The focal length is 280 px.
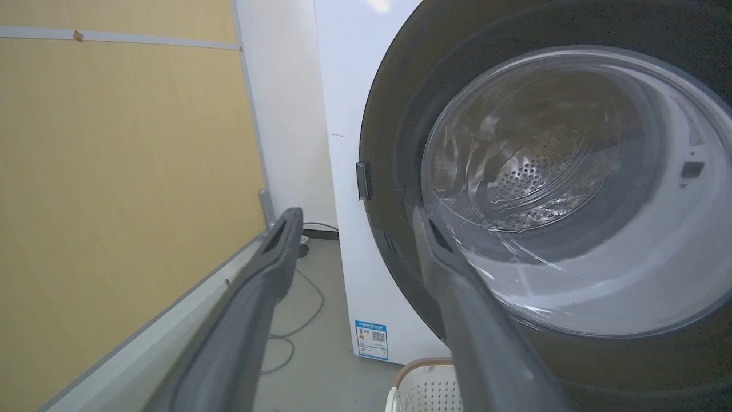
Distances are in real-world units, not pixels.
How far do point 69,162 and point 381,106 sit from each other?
2.204 ft

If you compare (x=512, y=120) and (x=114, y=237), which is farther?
(x=114, y=237)

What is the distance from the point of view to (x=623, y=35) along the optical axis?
0.946ft

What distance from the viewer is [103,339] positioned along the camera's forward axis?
64.1cm

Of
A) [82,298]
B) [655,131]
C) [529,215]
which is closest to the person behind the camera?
[655,131]

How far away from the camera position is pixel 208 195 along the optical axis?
899mm

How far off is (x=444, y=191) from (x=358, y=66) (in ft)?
0.78

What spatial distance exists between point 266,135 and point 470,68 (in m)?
0.91

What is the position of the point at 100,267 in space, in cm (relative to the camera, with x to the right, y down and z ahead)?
(-61.4, 16.2, 63.1)

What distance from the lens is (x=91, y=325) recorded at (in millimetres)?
617

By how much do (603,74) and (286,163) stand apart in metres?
0.99

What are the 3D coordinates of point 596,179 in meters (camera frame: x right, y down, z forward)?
(0.348, -0.028, 0.402)

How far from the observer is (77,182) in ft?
1.90

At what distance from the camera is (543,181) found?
42.7 centimetres

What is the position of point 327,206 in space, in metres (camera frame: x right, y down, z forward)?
(-0.145, 0.032, 1.142)

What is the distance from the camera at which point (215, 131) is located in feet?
2.96

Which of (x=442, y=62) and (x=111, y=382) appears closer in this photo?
(x=442, y=62)

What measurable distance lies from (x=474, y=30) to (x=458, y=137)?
0.483 feet

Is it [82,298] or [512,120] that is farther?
[82,298]

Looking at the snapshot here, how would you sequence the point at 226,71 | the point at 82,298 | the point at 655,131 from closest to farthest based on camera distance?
1. the point at 655,131
2. the point at 82,298
3. the point at 226,71

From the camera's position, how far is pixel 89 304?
24.12 inches

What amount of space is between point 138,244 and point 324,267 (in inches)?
22.28

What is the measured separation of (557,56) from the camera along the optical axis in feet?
1.07
